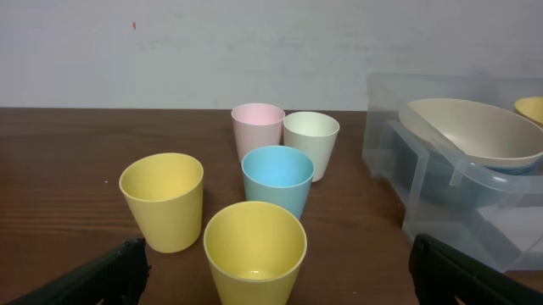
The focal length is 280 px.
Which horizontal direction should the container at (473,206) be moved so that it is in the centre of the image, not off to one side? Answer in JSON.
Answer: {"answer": "left"}
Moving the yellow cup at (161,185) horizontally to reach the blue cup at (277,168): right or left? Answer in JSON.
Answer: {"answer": "right"}
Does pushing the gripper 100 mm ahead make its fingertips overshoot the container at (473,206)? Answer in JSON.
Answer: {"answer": false}
